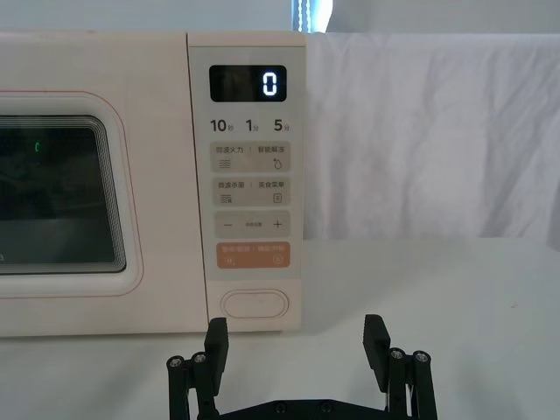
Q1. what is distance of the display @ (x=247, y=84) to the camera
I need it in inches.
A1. 9.3 in, roughly.

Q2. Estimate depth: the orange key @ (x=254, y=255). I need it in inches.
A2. Approximately 10.9 in.

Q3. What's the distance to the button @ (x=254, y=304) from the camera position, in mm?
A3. Looks like 293 mm.

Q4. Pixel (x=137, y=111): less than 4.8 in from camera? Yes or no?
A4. no

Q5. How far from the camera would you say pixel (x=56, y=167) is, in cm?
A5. Somewhere near 25.3 cm.

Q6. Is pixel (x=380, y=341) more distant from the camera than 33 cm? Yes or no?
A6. no

